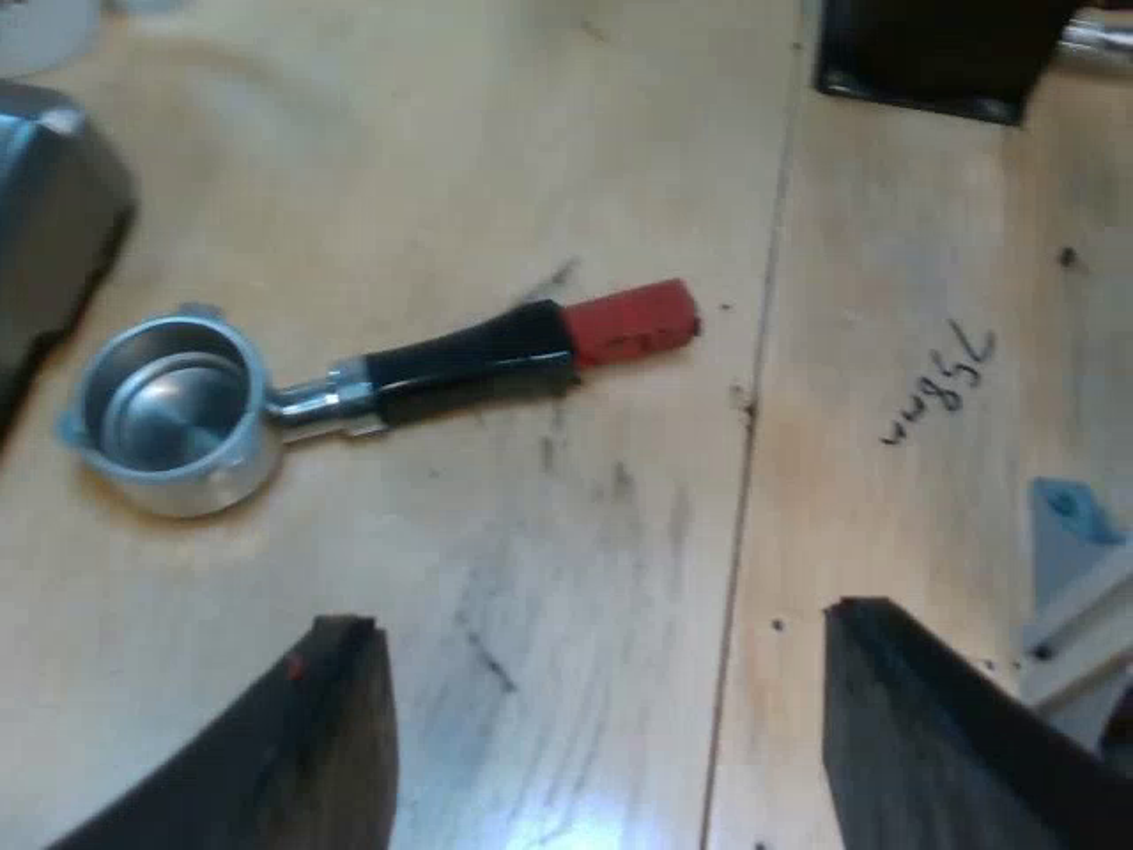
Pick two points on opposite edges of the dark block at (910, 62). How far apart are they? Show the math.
Physical span ≈ 9.5 cm
Opposite edges: (815, 62), (1048, 62)
Span in the image = 1048 - 815 = 233 px
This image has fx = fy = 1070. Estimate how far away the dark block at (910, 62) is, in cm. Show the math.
Distance from the camera = focal length · physical span / span in the image = 1070 · 9.5 / 233 = 43.6 cm
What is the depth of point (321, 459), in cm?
36.8
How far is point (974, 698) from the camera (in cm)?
9.2
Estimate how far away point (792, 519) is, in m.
0.37
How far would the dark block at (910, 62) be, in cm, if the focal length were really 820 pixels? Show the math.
Distance from the camera = focal length · physical span / span in the image = 820 · 9.5 / 233 = 33.4 cm
